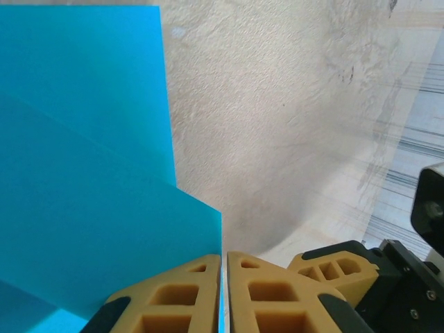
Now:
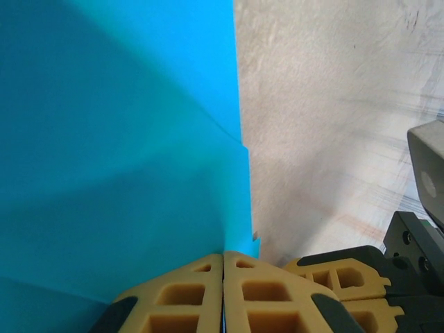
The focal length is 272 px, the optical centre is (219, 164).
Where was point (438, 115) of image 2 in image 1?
[400, 144]
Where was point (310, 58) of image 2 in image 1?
[235, 122]
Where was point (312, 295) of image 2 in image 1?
on the gripper
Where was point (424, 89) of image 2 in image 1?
[376, 124]
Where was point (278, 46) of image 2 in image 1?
[199, 119]
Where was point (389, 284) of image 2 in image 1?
moved
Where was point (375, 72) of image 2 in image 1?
[312, 120]
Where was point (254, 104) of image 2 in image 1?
[179, 164]
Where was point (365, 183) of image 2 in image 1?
[317, 211]
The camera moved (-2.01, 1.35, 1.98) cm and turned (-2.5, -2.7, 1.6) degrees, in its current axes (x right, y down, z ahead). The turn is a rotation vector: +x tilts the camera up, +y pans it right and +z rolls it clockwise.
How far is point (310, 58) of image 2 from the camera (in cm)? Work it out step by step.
In image 1: (235, 122)
Lens distortion: small
Without the rotation = (235, 122) rotated by (2.5, 2.7, -1.6) degrees = (247, 109)
Parallax in x = 247 − 310 = -63 px
Pixels from centre = 247 − 219 = 28 px
Depth = (focal length × move right − pixels from centre × move ahead) / parallax = (272 × (-2.01) − 28 × 1.98) / (-63) = (-546.72 − 55.44) / (-63) = -602.16 / (-63) = 9.6 cm
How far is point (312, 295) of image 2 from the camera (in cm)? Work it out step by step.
In image 1: it moves with the camera, so can't triangulate
Depth ≈ 6.3 cm
